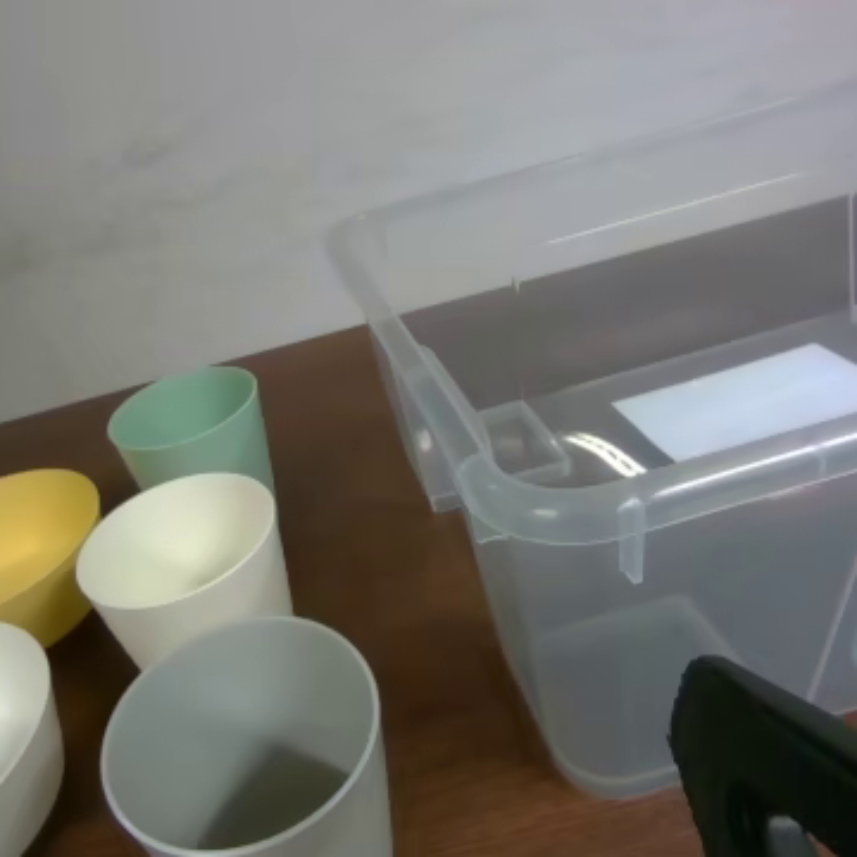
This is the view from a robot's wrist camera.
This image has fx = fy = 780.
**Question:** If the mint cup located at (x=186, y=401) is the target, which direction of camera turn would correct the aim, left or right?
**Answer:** Left.

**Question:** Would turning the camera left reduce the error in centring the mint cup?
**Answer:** Yes.

